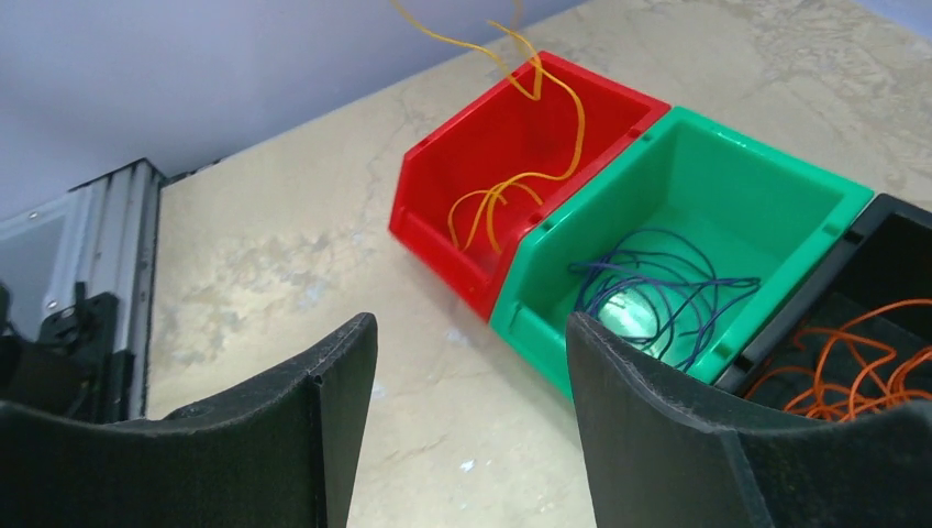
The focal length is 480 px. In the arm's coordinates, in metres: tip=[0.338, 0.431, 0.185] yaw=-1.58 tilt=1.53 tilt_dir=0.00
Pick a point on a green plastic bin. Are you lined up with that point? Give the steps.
Green plastic bin: at (700, 182)
Where the gripper would land if lowered vertically: (536, 461)
Gap right in the picture ≈ 0.129 m
Gap up in the picture ≈ 0.160 m
Picture right, in the arm's axes = (cos(yaw), sin(yaw)) = (cos(-1.58), sin(-1.58)) = (-0.009, -1.000)
Picture up, in the arm's axes = (-sin(yaw), cos(yaw)) = (1.000, -0.009)
Move = gap right * picture right + gap up * picture up = 0.129 * (-0.009, -1.000) + 0.160 * (1.000, -0.009) = (0.159, -0.130) m
Goal = tip + move = (0.338, 0.431) + (0.159, -0.130) = (0.497, 0.301) m
Length of the move = sqrt(0.159^2 + (-0.130)^2) = 0.205 m
Lined up (within 0.02 m)? 0.205 >= 0.02, so no
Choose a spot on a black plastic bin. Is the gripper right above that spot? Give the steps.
Black plastic bin: at (872, 274)
Where the gripper would land if lowered vertically: (536, 461)
Gap right in the picture ≈ 0.197 m
Gap up in the picture ≈ 0.077 m
Picture right, in the arm's axes = (cos(yaw), sin(yaw)) = (cos(-1.58), sin(-1.58)) = (-0.009, -1.000)
Picture up, in the arm's axes = (-sin(yaw), cos(yaw)) = (1.000, -0.009)
Move = gap right * picture right + gap up * picture up = 0.197 * (-0.009, -1.000) + 0.077 * (1.000, -0.009) = (0.075, -0.198) m
Goal = tip + move = (0.338, 0.431) + (0.075, -0.198) = (0.413, 0.233) m
Length of the move = sqrt(0.075^2 + (-0.198)^2) = 0.212 m
Lined up (within 0.02 m)? 0.212 >= 0.02, so no
